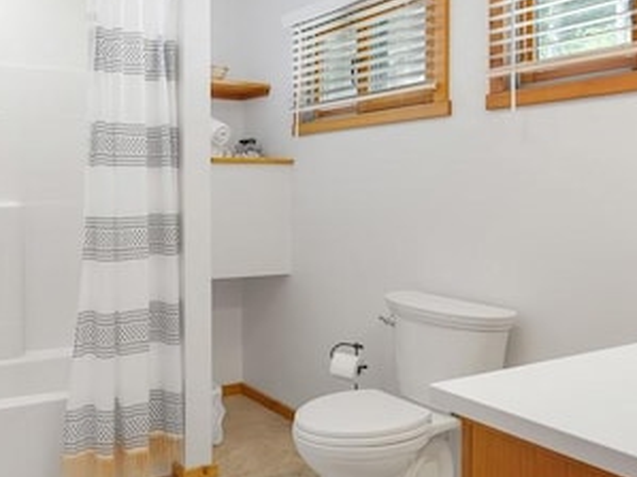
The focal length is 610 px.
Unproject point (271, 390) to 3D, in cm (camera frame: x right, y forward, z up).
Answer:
(-28, 342, -82)

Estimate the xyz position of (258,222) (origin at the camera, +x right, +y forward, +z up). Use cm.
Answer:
(-32, 313, 9)

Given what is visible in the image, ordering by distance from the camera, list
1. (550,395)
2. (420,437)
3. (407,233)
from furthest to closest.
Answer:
(407,233) → (420,437) → (550,395)

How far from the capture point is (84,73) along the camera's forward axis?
3.01m

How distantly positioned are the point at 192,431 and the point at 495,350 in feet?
3.94

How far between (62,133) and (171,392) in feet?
4.84

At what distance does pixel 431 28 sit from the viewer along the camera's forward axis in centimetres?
255

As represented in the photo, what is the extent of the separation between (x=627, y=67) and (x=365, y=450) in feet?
4.67

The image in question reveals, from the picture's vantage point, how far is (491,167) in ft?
7.85

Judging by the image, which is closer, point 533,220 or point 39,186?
point 533,220

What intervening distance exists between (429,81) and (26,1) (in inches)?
80.6

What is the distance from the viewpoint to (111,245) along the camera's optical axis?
2.26 meters

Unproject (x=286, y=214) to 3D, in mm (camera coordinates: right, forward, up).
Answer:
(-188, 3230, 136)

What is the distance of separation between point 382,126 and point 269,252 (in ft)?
2.90

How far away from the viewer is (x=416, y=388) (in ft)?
7.89

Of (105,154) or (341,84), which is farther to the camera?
(341,84)

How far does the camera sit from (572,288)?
220cm

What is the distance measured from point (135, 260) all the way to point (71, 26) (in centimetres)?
153

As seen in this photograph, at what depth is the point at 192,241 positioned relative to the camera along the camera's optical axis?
2.48 m

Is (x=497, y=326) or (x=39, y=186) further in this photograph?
(x=39, y=186)

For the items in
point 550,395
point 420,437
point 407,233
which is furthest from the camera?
point 407,233

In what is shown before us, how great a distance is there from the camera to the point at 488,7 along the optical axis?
2346 mm

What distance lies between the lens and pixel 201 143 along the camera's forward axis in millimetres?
2472
